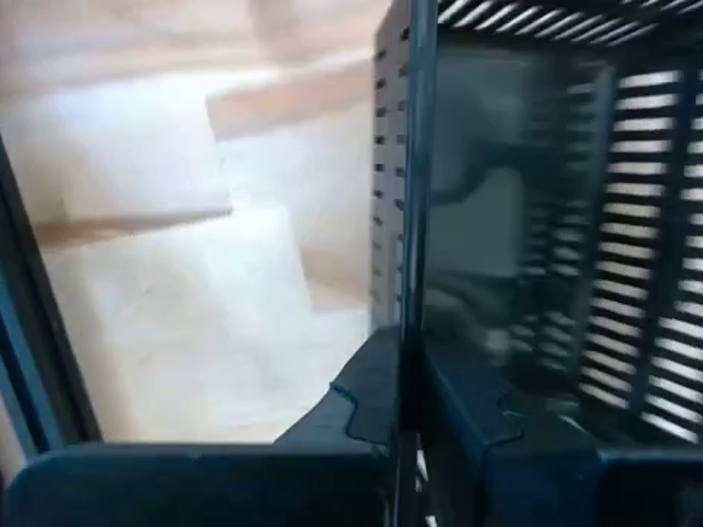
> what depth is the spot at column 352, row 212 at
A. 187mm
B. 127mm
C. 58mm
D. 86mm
A
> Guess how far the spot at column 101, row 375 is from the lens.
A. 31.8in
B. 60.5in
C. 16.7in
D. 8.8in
D
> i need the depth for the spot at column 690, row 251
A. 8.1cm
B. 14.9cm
B
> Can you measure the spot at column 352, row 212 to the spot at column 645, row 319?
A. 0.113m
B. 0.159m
A
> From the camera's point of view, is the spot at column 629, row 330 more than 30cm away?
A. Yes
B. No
B
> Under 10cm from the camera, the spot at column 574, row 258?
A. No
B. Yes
A
